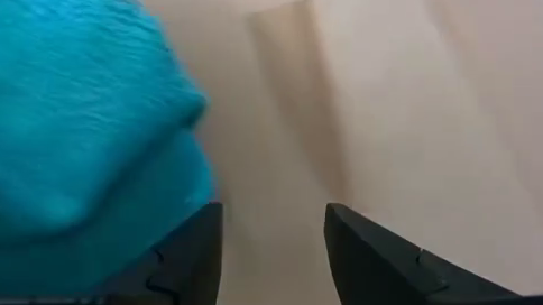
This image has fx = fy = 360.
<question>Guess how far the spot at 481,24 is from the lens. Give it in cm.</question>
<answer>approx. 17.6 cm</answer>
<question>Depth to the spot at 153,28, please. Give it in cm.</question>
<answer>approx. 12.6 cm</answer>
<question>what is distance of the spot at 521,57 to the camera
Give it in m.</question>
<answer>approx. 0.170 m</answer>
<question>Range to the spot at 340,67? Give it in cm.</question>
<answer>approx. 17.0 cm</answer>
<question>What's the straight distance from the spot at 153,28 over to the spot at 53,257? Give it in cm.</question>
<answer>approx. 8.3 cm</answer>
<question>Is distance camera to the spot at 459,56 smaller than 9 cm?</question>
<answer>no</answer>
